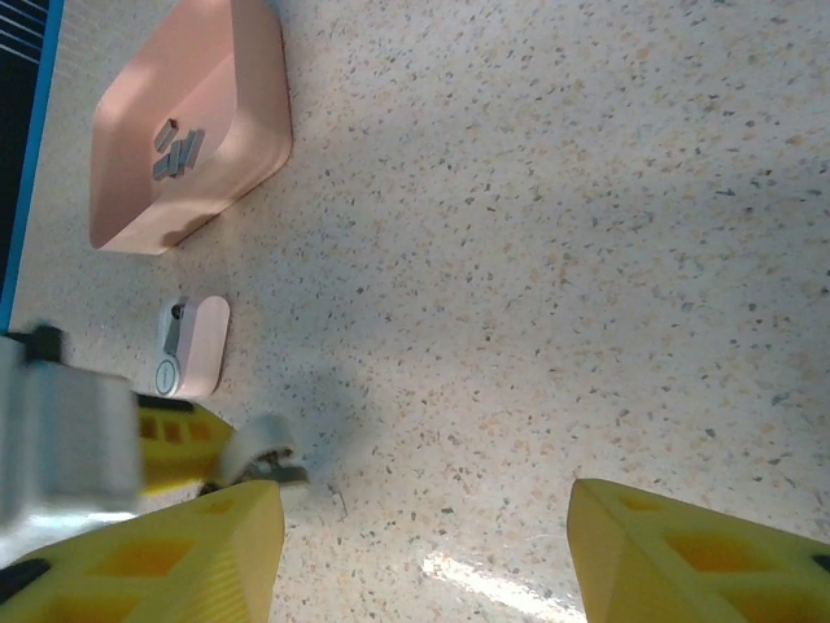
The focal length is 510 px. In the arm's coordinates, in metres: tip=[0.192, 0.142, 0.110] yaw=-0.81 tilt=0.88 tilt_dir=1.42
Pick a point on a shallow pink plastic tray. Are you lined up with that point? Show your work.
Shallow pink plastic tray: at (209, 72)
Spot straight below the gripper: (601, 464)
Error right in the image: about -0.258 m
Error up in the image: about 0.265 m
Image right, in the arm's axes = (cos(yaw), sin(yaw)) = (cos(-0.81), sin(-0.81)) = (0.689, -0.724)
Image up, in the arm's axes = (-sin(yaw), cos(yaw)) = (0.724, 0.689)
Move = error right * image right + error up * image up = -0.258 * (0.689, -0.724) + 0.265 * (0.724, 0.689) = (0.014, 0.369) m
New position = tip + move = (0.192, 0.142) + (0.014, 0.369) = (0.206, 0.511) m
Distance to move = sqrt(0.014^2 + 0.369^2) = 0.369 m
Lined up (within 0.02 m)? 0.369 >= 0.02, so no
